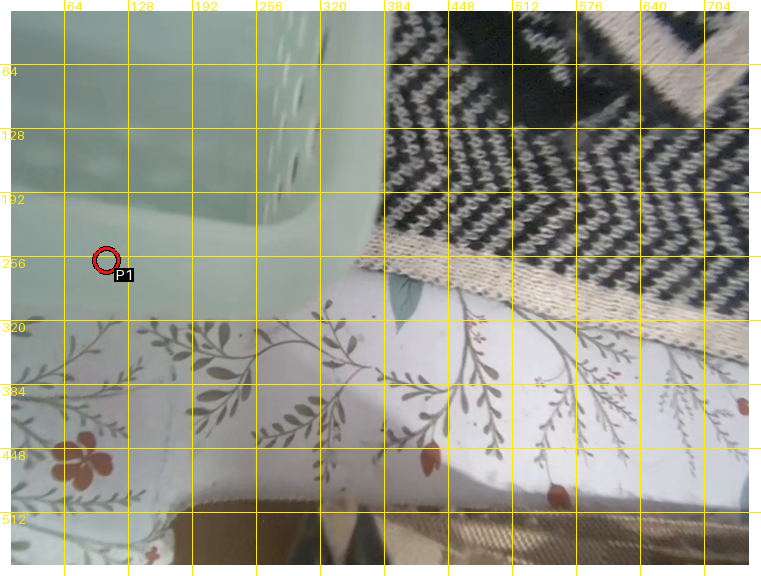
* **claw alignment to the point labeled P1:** Left 27 millimetres, up 70 millimetres.
